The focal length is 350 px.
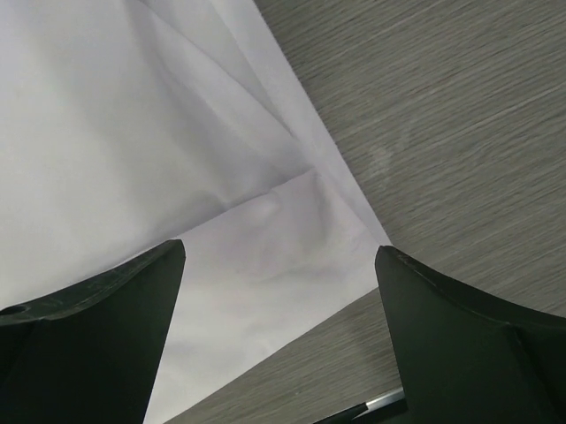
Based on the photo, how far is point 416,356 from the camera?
10.6 centimetres

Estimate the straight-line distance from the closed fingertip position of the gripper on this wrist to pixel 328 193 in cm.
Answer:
6.5

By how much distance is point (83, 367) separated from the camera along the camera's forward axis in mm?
77

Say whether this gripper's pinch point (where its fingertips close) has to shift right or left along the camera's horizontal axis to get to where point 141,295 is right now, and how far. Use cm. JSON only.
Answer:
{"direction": "left", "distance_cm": 4.2}

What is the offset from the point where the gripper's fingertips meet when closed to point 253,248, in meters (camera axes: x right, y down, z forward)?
(-0.016, 0.004, 0.059)

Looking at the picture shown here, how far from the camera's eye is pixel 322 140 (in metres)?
0.192

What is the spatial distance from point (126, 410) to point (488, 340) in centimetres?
9.7

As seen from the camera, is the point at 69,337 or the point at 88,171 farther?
the point at 88,171

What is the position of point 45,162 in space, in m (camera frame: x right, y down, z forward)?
(-0.131, -0.027, 0.188)

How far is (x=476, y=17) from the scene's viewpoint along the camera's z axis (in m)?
0.178

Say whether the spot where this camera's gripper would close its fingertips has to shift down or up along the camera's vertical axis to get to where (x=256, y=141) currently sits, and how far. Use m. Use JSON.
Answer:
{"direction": "up", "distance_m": 0.056}

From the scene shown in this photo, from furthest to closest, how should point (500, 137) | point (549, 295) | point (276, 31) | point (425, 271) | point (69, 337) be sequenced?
point (549, 295) > point (500, 137) > point (276, 31) > point (425, 271) > point (69, 337)

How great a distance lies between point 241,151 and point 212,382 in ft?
0.515

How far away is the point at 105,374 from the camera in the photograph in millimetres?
87

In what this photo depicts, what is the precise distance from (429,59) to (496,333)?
16.1 cm

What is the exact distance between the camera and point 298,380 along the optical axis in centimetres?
23.7

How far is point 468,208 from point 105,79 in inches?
8.51

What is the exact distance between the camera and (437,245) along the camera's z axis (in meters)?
0.213

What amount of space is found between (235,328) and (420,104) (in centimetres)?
17.4

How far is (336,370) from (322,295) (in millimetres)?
60

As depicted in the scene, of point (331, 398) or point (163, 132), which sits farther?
point (331, 398)

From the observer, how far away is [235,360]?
230mm

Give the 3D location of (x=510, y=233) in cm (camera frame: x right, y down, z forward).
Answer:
(14.1, 1.4, 21.4)

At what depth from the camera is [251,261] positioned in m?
0.210

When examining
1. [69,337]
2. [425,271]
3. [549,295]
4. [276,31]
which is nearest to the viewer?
[69,337]

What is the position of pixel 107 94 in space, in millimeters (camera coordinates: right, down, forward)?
(-93, -61, 180)

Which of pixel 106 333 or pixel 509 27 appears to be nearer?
pixel 106 333
